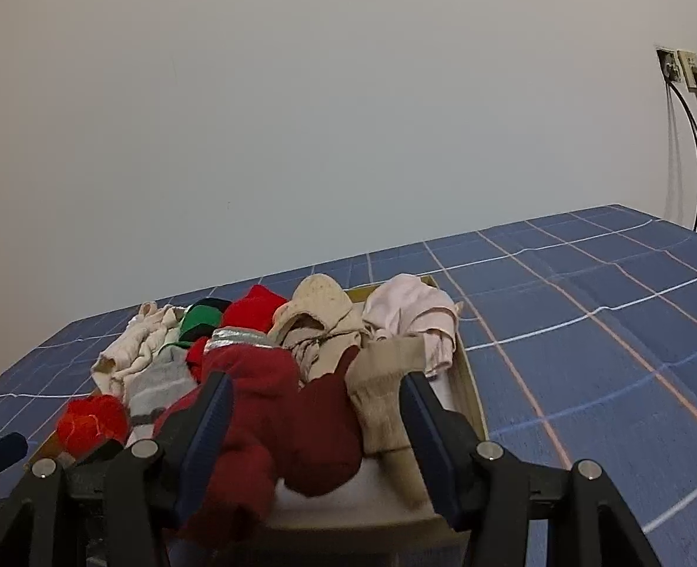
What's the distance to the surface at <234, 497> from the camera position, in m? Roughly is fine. 0.10
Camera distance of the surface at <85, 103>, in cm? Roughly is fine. 41
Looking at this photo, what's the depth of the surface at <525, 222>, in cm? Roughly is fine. 47
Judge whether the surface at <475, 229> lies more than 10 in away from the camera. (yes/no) Yes.
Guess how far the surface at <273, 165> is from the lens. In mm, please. 444
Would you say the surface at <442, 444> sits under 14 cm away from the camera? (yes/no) Yes.
